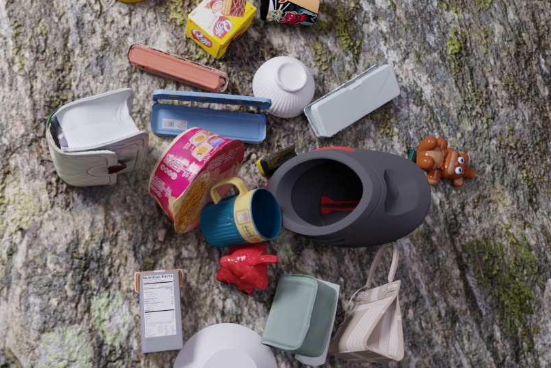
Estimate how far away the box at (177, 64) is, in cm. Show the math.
Edge pixels: (127, 53), (227, 86)
True span ≈ 18.9 cm
Span in the image = √((227 - 127)² + (86 - 53)²) = 105 px
Focal length ≈ 620 px
Depth = focal length × true span / span in the image = 620 × 18.9 / 105 = 111.6 cm
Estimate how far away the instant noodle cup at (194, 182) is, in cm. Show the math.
Edge pixels: (242, 141), (175, 231)
True span ≈ 18.1 cm
Span in the image = √((242 - 175)² + (231 - 141)²) = 112 px
Depth = focal length × true span / span in the image = 620 × 18.1 / 112 = 100.2 cm
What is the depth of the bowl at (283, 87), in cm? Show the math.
Edge pixels: (252, 87), (315, 87)
True span ≈ 11.6 cm
Span in the image = 315 - 252 = 63 px
Depth = focal length × true span / span in the image = 620 × 11.6 / 63 = 114.2 cm
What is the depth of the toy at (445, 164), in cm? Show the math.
Edge pixels: (415, 161), (468, 161)
True span ≈ 10.2 cm
Span in the image = 468 - 415 = 53 px
Depth = focal length × true span / span in the image = 620 × 10.2 / 53 = 119.3 cm
